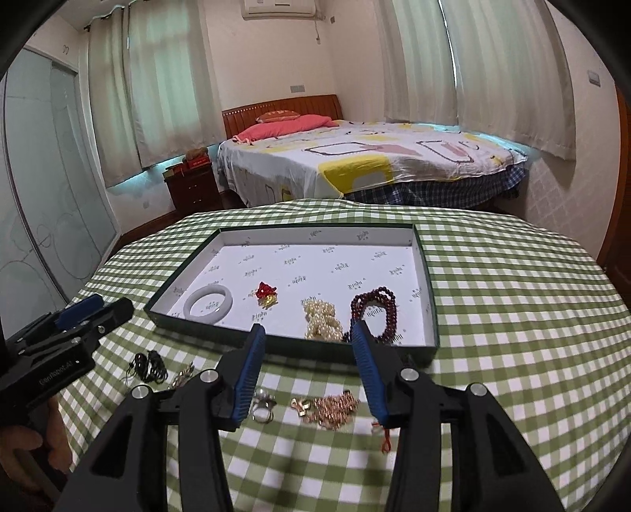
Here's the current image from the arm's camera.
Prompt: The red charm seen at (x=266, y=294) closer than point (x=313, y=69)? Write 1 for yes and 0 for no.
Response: 1

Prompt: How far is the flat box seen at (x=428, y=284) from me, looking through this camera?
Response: 8.8in

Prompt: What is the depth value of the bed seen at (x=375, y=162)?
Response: 22.7in

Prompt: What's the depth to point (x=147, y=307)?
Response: 10.3in

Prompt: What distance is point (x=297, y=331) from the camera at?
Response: 9.6in

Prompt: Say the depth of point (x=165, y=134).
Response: 69.1in

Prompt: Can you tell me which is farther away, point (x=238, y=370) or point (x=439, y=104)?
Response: point (x=439, y=104)

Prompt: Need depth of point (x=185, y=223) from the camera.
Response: 25.6in

